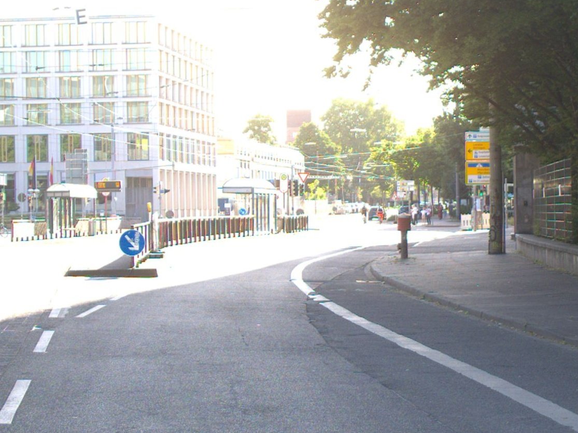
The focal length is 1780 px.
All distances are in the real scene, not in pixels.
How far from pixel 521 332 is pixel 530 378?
6263 millimetres

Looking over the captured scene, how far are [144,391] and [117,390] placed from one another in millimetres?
234

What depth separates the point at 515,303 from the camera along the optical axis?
27.1 meters

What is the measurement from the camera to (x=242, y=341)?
789 inches

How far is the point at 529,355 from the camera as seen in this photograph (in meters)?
18.7

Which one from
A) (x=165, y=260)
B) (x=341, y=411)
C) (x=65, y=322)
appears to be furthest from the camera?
(x=165, y=260)

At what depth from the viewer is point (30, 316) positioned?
24516 millimetres

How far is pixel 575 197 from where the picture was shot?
4233cm

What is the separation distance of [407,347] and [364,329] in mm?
3089

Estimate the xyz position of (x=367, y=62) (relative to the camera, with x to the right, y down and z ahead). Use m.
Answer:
(1.95, -3.78, 43.94)

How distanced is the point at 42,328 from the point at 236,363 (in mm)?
5442

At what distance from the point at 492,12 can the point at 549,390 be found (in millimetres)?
21338

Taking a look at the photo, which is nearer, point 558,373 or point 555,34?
point 558,373

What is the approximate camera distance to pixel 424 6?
110ft

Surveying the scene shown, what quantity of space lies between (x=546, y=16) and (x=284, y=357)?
1561 centimetres

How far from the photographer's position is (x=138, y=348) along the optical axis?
62.4 ft

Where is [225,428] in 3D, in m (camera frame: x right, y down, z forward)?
(-0.44, 1.47, 12.35)

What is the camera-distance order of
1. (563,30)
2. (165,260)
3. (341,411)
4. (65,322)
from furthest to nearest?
(165,260), (563,30), (65,322), (341,411)

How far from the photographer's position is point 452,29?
32291 millimetres

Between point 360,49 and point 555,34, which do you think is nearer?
point 555,34

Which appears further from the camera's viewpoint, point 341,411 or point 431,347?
point 431,347

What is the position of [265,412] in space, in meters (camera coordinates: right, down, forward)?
(-0.18, 1.46, 13.32)

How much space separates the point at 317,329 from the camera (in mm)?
22701
